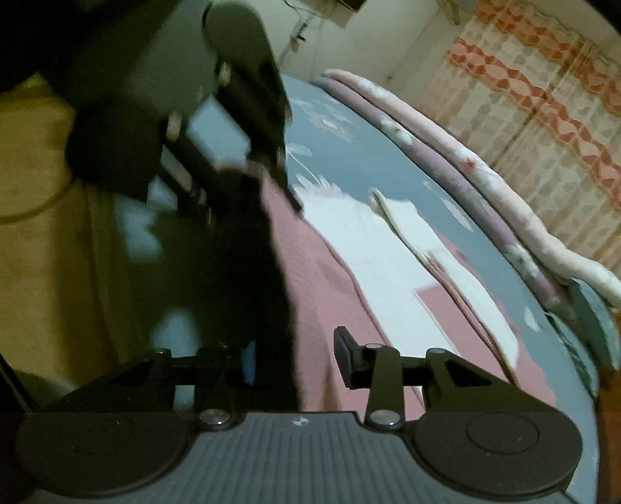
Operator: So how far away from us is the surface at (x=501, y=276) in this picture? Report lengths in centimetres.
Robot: 64.4 cm
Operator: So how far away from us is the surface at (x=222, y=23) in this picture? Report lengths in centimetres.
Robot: 10.3 cm
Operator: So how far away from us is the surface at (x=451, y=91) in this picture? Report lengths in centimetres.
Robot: 206.7 cm
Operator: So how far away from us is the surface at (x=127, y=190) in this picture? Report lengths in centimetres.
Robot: 10.2 cm
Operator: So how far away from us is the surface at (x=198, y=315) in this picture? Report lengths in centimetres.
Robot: 17.8 cm
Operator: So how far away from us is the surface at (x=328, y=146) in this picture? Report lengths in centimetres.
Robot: 57.5 cm
